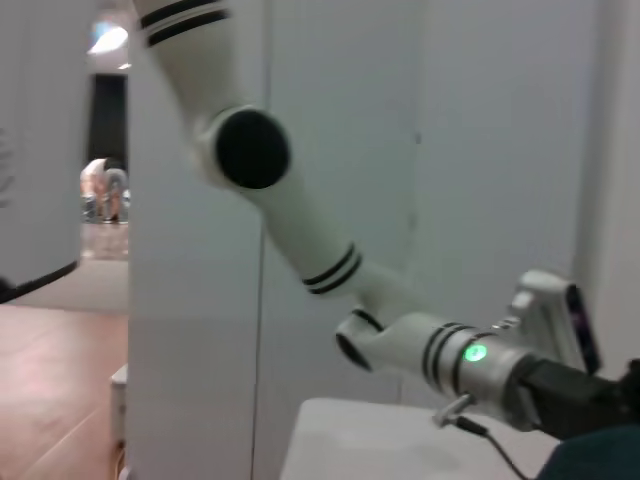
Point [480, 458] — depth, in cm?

About 62.2 cm.

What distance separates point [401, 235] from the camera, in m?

Point [401, 235] sits about 1.446 m away.

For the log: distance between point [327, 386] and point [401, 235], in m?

It's about 0.407 m.

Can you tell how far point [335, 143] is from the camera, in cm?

Roughly 143.1 cm from the viewpoint.

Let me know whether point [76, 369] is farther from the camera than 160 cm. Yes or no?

yes

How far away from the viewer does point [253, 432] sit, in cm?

About 150.7 cm.

